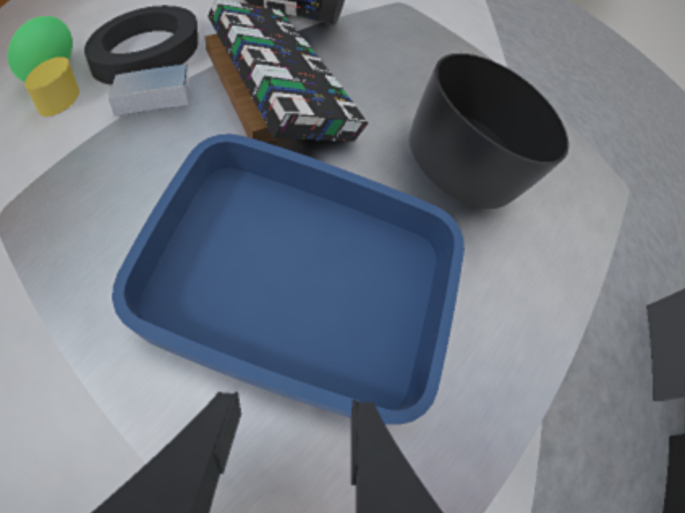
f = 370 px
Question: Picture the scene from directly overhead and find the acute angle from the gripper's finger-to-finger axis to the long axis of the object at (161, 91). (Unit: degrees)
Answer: 14

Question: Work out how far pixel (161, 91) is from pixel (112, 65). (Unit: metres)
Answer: 0.066

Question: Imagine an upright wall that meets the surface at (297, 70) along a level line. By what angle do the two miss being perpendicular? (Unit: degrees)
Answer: 21

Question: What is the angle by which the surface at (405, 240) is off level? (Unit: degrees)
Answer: 1

